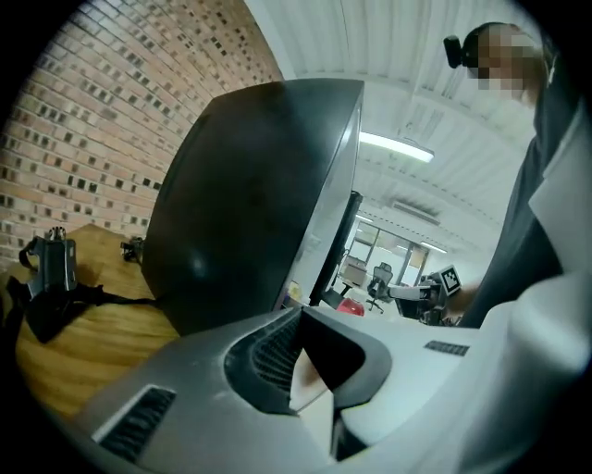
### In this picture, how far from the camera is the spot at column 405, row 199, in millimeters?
3010

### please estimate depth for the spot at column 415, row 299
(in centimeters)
27

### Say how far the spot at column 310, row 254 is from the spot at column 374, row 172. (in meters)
3.11

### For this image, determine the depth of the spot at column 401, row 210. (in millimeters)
3207

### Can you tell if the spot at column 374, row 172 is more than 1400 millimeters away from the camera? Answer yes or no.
Yes.

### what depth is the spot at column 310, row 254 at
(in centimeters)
53

